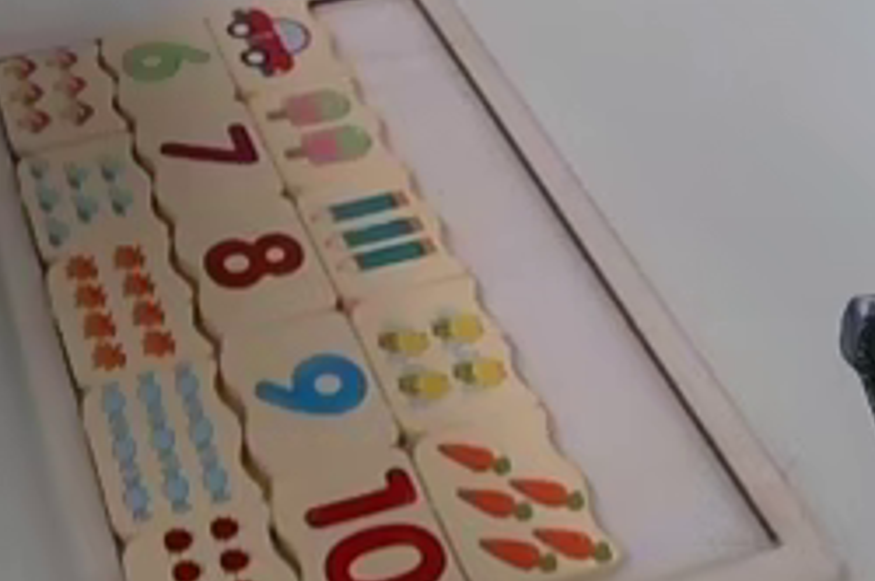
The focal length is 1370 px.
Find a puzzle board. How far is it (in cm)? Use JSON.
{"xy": [397, 456], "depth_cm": 25.5}
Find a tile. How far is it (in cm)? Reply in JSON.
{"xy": [512, 502], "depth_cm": 24.6}
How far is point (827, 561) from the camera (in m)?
0.238
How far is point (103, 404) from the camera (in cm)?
26.6
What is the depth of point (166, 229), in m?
0.299
